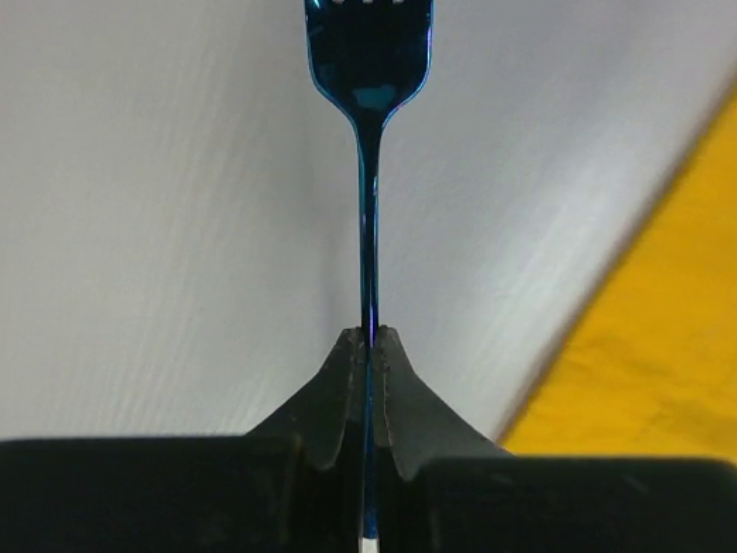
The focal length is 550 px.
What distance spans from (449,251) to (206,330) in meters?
0.091

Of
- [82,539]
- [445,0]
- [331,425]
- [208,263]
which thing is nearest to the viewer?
[82,539]

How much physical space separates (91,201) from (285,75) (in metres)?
0.077

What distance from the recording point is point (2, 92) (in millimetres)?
162

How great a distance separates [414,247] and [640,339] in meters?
0.088

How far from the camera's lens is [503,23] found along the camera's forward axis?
0.150 m

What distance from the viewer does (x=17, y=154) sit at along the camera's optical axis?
171mm

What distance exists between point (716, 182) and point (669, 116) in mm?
27

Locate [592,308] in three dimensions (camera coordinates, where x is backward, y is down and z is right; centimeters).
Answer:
(-18.9, 1.1, 7.7)

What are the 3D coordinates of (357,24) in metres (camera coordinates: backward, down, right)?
(-0.120, -0.055, -0.002)

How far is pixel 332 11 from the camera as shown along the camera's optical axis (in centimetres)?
12.0

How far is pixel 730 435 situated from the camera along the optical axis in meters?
0.212

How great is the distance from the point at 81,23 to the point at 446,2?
102mm

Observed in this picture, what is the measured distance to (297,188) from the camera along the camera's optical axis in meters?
0.173

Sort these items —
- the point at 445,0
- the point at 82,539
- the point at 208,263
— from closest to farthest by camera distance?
the point at 82,539 < the point at 445,0 < the point at 208,263

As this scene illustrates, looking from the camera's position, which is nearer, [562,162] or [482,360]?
[562,162]

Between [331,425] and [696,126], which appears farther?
[696,126]

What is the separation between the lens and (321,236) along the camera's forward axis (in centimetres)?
18.0

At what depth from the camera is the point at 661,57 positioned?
15.3 cm

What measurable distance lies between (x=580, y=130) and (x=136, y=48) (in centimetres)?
13.1

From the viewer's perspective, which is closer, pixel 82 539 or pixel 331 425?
pixel 82 539

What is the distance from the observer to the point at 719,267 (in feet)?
0.592

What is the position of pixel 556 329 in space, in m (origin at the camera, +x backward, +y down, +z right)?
(-0.193, 0.019, 0.066)
